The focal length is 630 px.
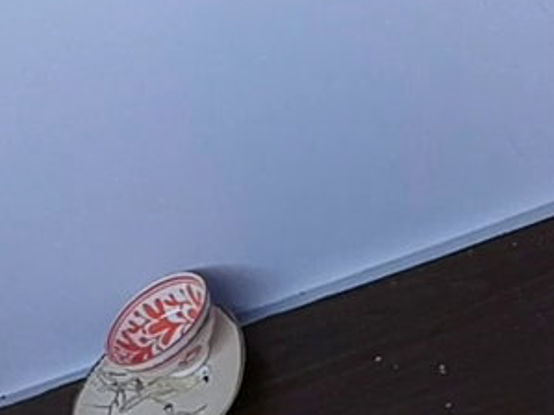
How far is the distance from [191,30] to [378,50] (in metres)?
0.154

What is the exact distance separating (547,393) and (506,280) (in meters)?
0.126

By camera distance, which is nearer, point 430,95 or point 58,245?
point 430,95

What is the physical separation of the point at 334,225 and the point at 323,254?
0.035 meters

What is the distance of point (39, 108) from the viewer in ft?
1.763

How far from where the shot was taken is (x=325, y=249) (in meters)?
0.602

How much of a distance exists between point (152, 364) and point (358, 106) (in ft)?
0.917

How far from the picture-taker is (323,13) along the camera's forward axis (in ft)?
1.598

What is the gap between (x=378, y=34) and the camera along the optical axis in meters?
0.493

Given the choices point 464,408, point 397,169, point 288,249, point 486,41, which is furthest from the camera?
point 288,249

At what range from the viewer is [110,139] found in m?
0.552

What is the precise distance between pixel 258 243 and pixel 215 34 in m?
0.204

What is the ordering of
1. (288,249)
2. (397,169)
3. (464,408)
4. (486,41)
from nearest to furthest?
(464,408) → (486,41) → (397,169) → (288,249)

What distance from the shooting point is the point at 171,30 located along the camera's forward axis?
0.499 metres

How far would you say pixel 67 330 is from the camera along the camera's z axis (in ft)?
2.204

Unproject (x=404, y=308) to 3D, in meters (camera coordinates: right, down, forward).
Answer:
(0.110, 0.088, 0.534)

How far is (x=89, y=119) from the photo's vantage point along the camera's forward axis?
1.780 feet

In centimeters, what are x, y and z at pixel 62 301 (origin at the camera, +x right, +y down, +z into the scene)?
(-23.4, 9.6, 64.9)

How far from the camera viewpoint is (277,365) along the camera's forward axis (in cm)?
55.0

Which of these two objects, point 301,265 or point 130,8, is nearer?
point 130,8

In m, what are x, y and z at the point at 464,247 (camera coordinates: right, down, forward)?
(0.173, 0.037, 0.562)

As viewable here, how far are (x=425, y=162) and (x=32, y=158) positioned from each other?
36.3 centimetres

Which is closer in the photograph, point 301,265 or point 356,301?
point 356,301
